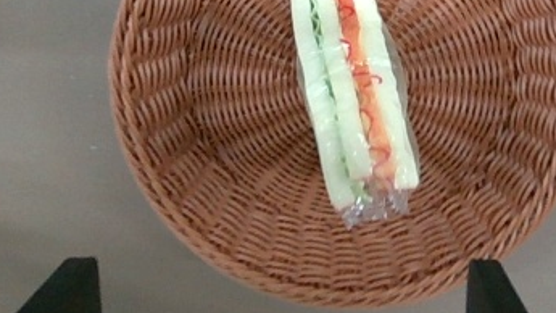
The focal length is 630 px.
gripper moves left: farther from the basket at (171, 78)? (Y/N)
N
Which way along the left-right axis of the frame is the sandwich from the hand?
right
what vertical direction in the picture gets the gripper away from the sandwich, down or up?
down
